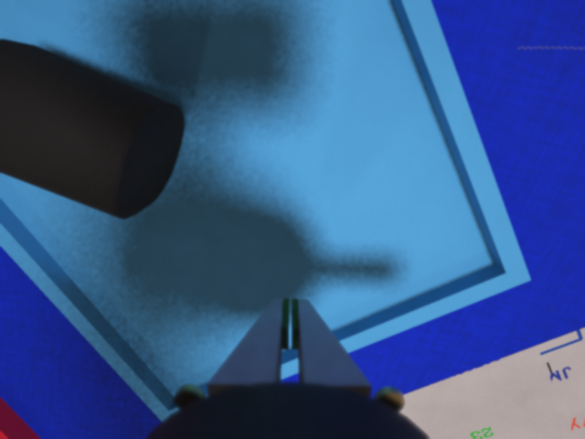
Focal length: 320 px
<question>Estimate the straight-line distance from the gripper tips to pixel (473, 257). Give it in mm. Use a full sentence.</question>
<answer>The distance from the fingertips to pixel (473, 257) is 81mm.</answer>
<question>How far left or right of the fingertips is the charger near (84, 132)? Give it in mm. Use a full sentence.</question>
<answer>With respect to the gripper tips, the lateral displacement of the charger near (84, 132) is 53mm to the left.</answer>
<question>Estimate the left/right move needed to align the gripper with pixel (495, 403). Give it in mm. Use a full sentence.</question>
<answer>The lateral shift required before the jaws line up with pixel (495, 403) is 107mm to the right.</answer>
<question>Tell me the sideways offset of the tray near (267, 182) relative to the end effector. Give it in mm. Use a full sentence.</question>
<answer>The left/right gap between the gripper fingers and the tray near (267, 182) measures 9mm to the left.</answer>
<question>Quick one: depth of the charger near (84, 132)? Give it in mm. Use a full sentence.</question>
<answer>The camera sees the charger near (84, 132) at a depth of 83mm.</answer>
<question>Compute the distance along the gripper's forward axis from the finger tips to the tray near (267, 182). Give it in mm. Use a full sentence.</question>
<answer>The axial distance from the jaws to the tray near (267, 182) is 24mm.</answer>
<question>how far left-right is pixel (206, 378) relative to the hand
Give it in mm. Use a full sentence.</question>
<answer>Taken left-right from the claw, pixel (206, 378) is located 44mm to the left.</answer>
